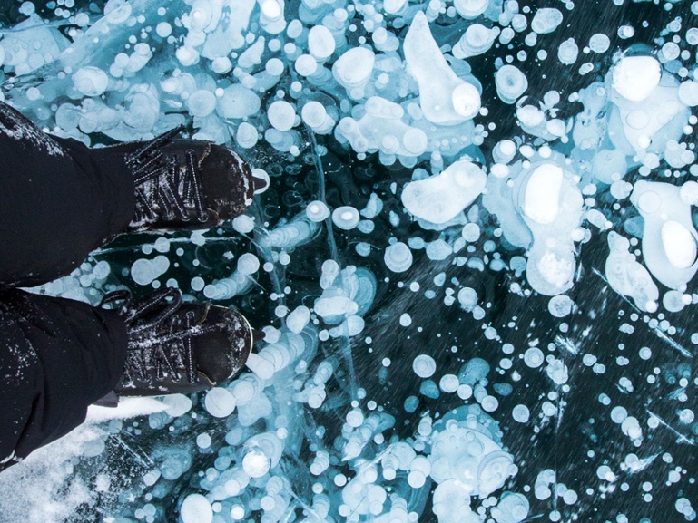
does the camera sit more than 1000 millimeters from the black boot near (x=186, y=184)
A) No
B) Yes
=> B
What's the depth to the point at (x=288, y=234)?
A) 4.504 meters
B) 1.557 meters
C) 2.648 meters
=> B
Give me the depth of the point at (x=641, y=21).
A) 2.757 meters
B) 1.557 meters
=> B
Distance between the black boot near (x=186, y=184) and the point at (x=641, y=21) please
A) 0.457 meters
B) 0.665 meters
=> B
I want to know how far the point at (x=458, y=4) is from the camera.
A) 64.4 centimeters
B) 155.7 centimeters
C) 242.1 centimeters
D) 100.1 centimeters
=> B
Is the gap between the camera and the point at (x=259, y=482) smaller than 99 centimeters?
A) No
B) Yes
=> A
